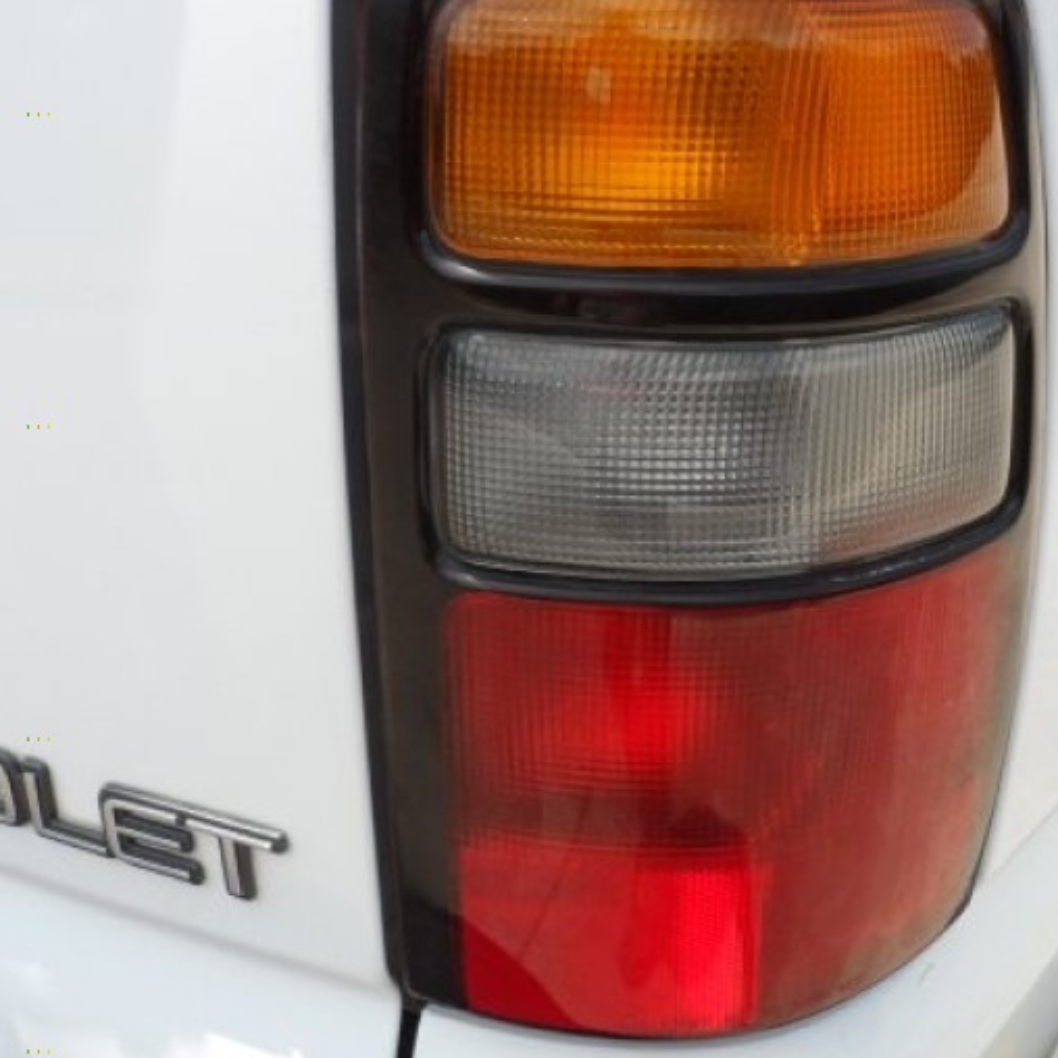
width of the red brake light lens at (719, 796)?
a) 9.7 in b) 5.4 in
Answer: a
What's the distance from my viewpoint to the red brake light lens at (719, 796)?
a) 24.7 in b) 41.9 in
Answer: b
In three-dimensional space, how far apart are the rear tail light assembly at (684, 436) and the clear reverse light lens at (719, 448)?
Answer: 0.6 in
